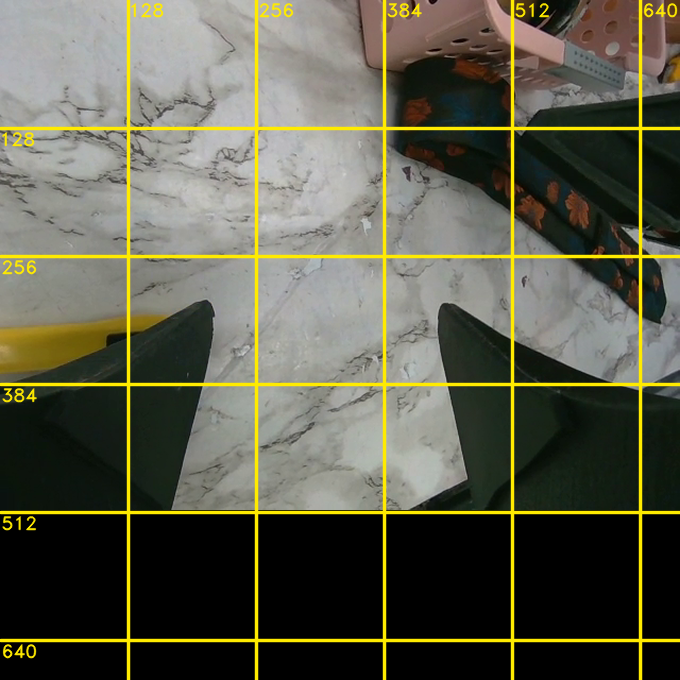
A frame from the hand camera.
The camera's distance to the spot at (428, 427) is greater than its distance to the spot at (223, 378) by three inches.
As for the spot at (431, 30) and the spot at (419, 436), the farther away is the spot at (419, 436).
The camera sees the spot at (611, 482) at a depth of two inches.
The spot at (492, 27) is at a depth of seven inches.
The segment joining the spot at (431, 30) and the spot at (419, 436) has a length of nine inches.
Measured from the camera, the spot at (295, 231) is eight inches away.
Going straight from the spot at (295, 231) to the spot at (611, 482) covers seven inches.
